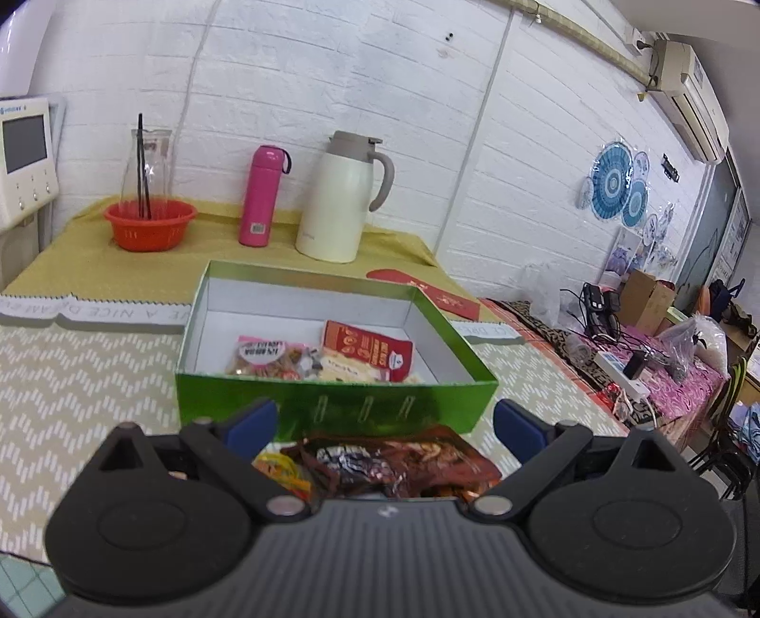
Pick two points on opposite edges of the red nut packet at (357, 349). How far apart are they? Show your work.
True size ≈ 10.9 cm
Opposite edges: (323, 340), (411, 364)
Size in the image = √((411 - 323)² + (364 - 340)²) = 91 px
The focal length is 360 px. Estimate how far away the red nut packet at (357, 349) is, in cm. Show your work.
Distance = focal length · true size / size in the image = 360 · 10.9 / 91 = 43.1 cm
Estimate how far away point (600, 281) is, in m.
1.328
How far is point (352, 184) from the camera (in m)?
0.642
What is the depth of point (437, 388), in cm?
29.3
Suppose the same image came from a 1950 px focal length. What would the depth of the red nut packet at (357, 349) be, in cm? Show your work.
Distance = focal length · true size / size in the image = 1950 · 10.9 / 91 = 233.6 cm
